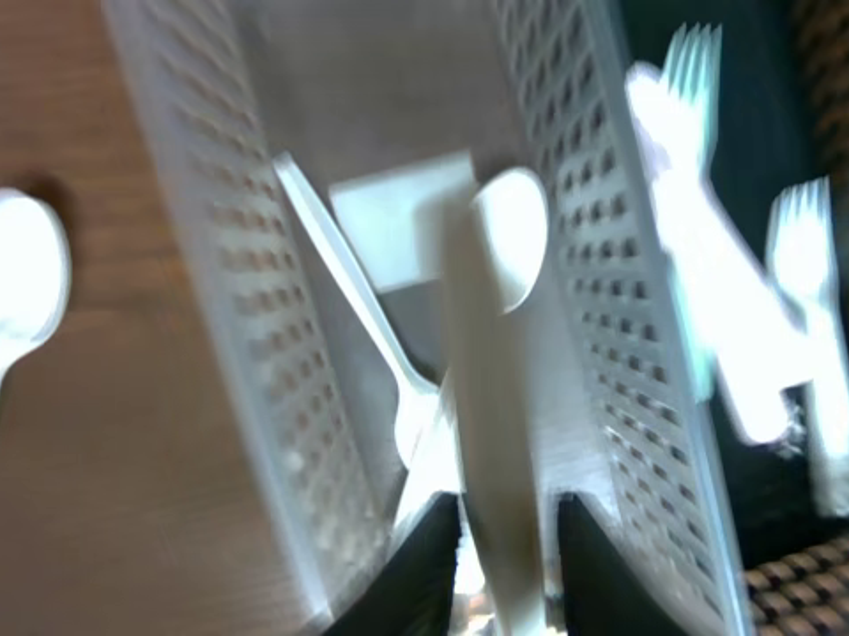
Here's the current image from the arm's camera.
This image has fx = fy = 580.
what correction lines the end effector up with the white spoon at pixel 7,253? horizontal and vertical
No need to be exact.
=> 18 cm to the left; 0 cm up.
After a 7 cm push forward along its pointing axis, is the end effector still shy of the white spoon at pixel 7,253? (Y/N)
=> Y.
